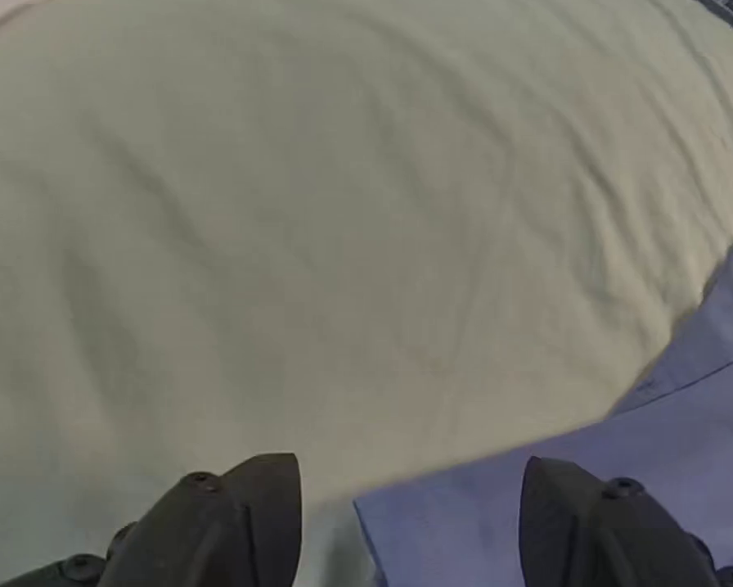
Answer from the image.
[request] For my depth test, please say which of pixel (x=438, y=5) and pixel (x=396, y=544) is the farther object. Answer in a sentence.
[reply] Looking at pixel (x=438, y=5) and pixel (x=396, y=544), the one further back is pixel (x=438, y=5).
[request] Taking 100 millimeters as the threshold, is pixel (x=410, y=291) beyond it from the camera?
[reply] yes
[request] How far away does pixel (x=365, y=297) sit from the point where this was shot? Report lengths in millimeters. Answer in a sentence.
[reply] The camera's distance to pixel (x=365, y=297) comes out to 186 millimeters.
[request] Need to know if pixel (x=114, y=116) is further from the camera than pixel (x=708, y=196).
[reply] no
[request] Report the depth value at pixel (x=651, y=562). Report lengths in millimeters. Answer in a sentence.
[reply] The distance between the lens and pixel (x=651, y=562) is 59 millimeters.
